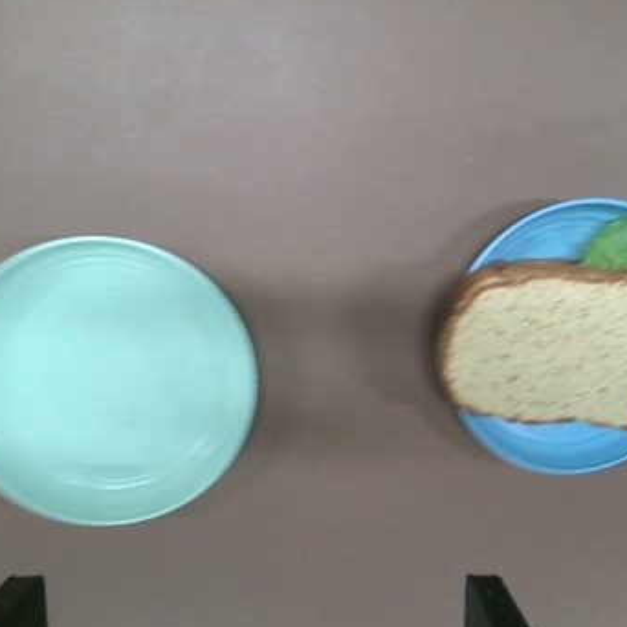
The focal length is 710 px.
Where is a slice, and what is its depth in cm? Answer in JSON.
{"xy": [547, 341], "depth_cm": 47.0}
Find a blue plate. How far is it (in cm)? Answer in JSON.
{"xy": [99, 363], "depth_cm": 48.0}
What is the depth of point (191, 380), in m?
0.487
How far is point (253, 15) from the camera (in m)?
0.447
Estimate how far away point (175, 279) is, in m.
0.465
